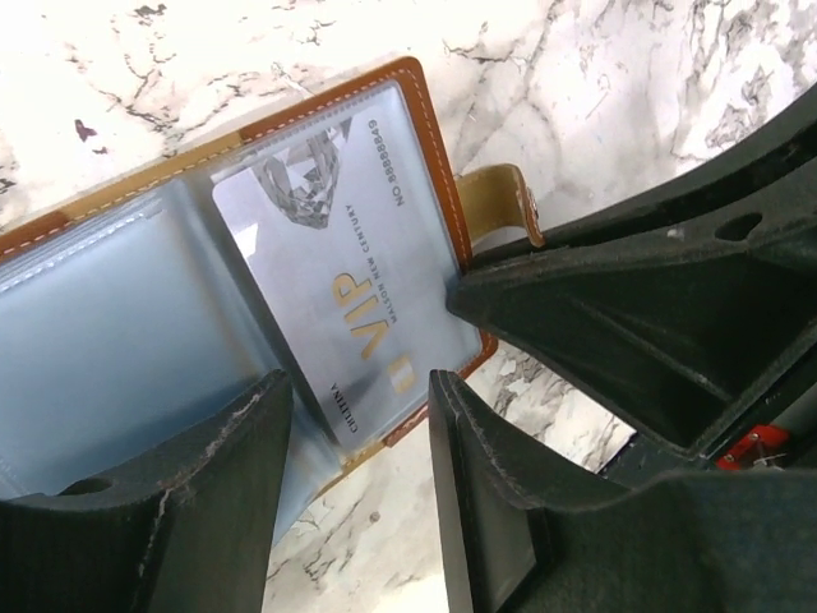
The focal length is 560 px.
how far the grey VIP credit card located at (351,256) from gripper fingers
Around 3.5 cm.

